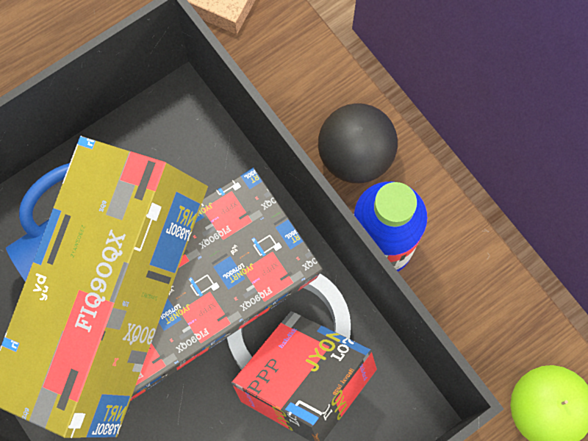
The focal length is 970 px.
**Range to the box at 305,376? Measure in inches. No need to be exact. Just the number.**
28

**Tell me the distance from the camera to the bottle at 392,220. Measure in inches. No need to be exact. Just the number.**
28

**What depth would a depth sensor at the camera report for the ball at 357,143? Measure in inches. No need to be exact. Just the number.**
31

